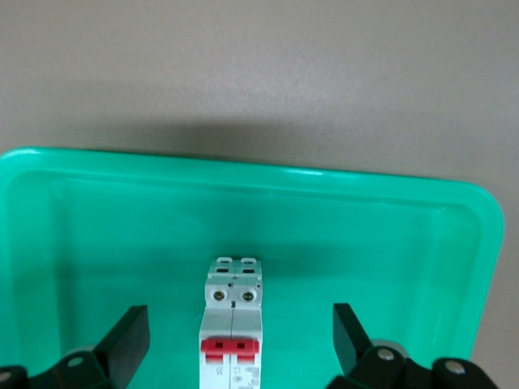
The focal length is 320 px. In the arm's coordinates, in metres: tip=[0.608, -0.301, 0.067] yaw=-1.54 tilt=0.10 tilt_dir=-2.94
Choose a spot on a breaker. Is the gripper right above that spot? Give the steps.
Breaker: pixel (233, 332)
Going straight down, the gripper lands at: (242, 278)
Offset right in the image: about -0.006 m
Offset up in the image: about -0.019 m
Image right, in the arm's axes = (cos(yaw), sin(yaw)) = (cos(-1.54), sin(-1.54)) = (0.031, -1.000)
Image up, in the arm's axes = (-sin(yaw), cos(yaw)) = (1.000, 0.031)
Move = offset right * image right + offset up * image up = -0.006 * (0.031, -1.000) + (-0.019) * (1.000, 0.031) = (-0.019, 0.005) m
New position = tip + move = (0.608, -0.301) + (-0.019, 0.005) = (0.589, -0.296) m
Distance to move = sqrt((-0.019)^2 + 0.005^2) = 0.01965 m
Lined up (within 0.02 m)? 0.01965 < 0.02, so yes
